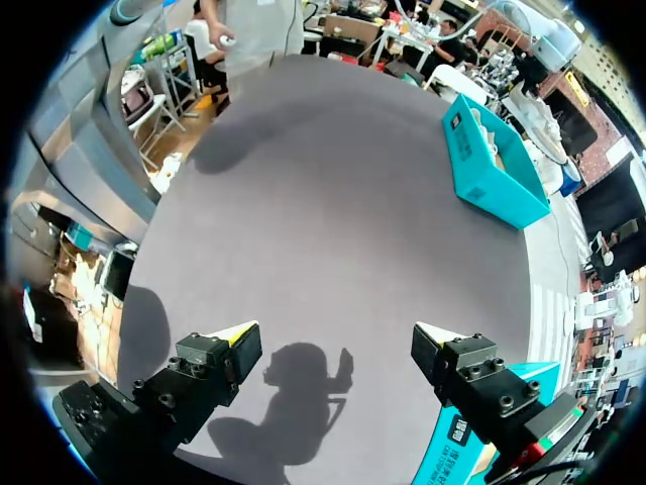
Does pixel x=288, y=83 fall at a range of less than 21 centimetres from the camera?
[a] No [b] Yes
a
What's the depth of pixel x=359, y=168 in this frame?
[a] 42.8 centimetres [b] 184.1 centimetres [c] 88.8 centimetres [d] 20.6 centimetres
a
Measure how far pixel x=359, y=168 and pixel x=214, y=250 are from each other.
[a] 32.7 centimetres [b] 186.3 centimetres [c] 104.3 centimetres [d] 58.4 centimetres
a
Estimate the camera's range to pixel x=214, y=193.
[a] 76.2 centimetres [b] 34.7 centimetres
b
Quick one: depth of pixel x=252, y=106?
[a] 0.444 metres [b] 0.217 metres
a
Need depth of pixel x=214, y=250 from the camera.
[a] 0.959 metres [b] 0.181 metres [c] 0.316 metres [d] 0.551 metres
c
